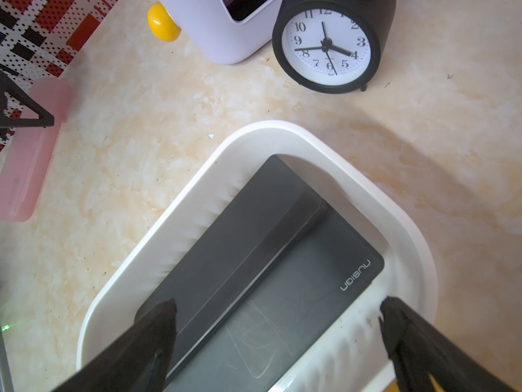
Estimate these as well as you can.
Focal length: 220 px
1. Looking down the gripper's axis, how far ahead of the tips is the white bin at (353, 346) (cm)? Number only.
3
2. Up or down, going by the wrist camera, to point the end effector at the white bin?
down
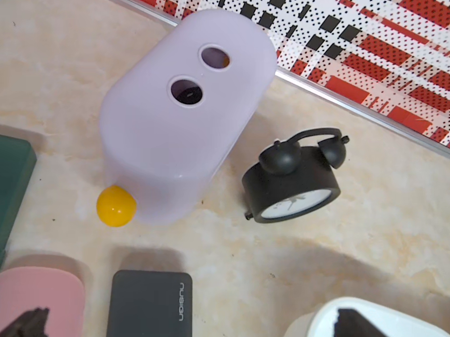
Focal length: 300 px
3. Looking down the gripper's axis, how far ahead of the tips is the yellow ball (cm)? Number only.
13
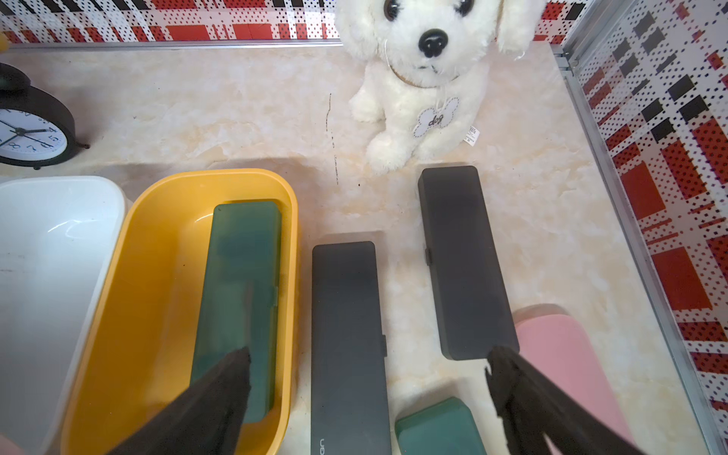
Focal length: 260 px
4. Looking down the gripper's axis, how far ahead of the tips is the yellow bin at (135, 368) (cm)? Number only.
9
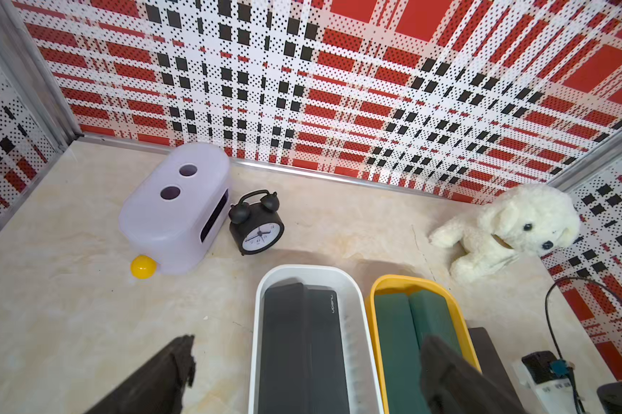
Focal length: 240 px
5. Looking down the gripper's axis, how far ahead of the tips is the small yellow ball (cm)? Number only.
20
